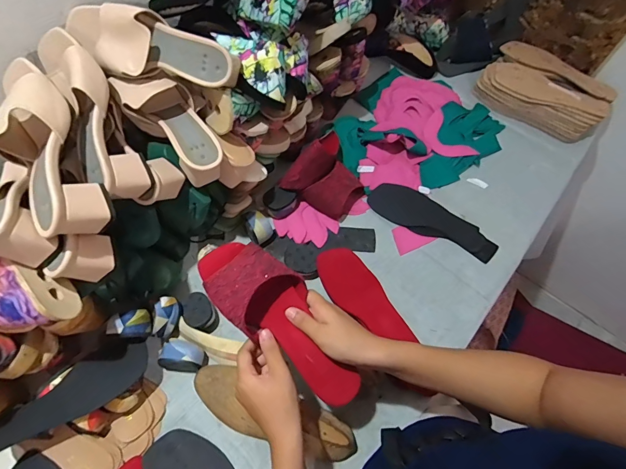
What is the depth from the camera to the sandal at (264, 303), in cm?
43.1
